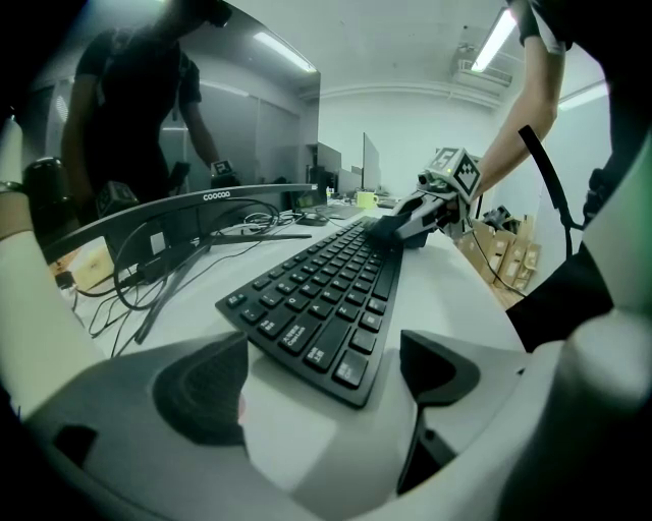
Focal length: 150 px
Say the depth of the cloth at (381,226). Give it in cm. Around 24.9 cm.
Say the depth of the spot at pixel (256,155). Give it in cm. Around 22.3 cm.
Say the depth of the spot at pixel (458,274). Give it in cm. Around 19.7 cm.
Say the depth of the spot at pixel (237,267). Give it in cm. Around 20.4 cm.
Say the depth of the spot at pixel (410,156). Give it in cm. Around 182.8 cm.
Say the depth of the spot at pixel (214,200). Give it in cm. Around 18.1 cm.
